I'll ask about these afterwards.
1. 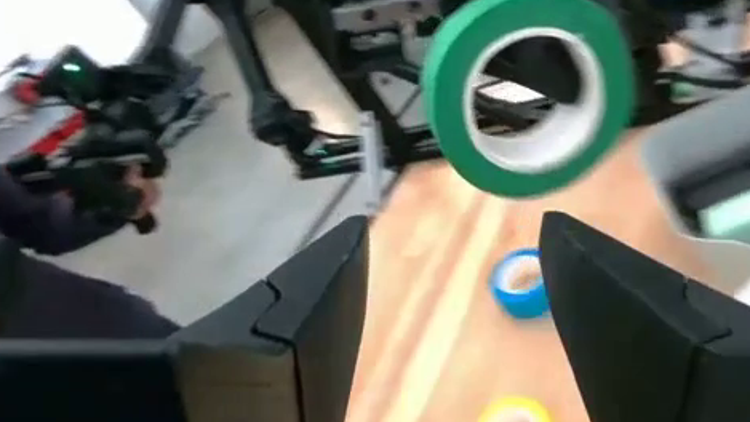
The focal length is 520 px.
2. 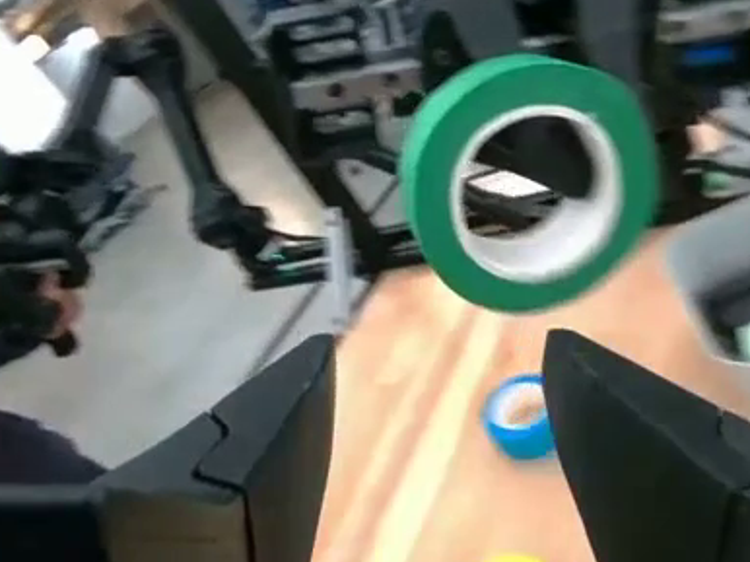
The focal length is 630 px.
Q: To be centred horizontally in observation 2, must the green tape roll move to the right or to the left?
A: Left
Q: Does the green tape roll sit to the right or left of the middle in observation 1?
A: Right
